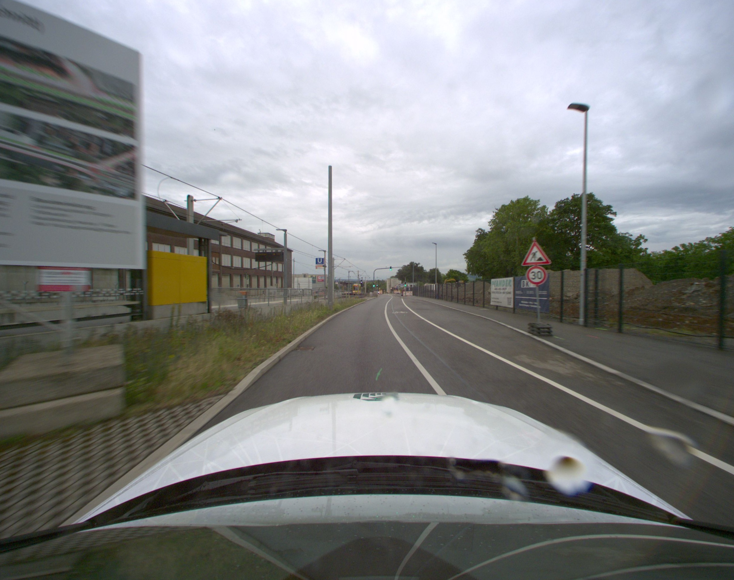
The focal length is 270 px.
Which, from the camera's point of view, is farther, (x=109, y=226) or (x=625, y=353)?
(x=625, y=353)

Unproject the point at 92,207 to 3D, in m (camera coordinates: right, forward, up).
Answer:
(-3.65, 3.59, 1.04)

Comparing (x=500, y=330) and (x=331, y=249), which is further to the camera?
(x=331, y=249)

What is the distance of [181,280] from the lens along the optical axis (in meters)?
8.78

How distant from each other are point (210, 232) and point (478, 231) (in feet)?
249

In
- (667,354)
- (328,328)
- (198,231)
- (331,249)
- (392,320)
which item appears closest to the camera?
(667,354)

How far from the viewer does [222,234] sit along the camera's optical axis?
10746mm

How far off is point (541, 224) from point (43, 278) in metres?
73.1

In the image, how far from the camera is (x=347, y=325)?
39.1 feet

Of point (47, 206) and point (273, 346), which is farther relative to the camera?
point (273, 346)

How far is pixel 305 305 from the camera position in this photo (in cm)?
1816

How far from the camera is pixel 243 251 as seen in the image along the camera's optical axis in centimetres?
6847

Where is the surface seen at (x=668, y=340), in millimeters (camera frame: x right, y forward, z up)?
(7331, 6802, -1278)

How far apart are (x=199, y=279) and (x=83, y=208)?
21.1 feet

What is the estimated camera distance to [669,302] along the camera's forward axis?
18911mm

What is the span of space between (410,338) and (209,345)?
542 cm

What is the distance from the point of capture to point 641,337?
285 inches

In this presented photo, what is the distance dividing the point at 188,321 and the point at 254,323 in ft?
7.38

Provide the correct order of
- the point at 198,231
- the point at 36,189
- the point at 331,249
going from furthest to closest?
the point at 331,249 → the point at 198,231 → the point at 36,189

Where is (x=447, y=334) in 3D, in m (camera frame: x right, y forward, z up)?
(2.49, 9.12, -1.49)

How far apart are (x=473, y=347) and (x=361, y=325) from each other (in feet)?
18.4

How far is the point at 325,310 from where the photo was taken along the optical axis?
17728 mm

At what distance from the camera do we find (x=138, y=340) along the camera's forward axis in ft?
17.7
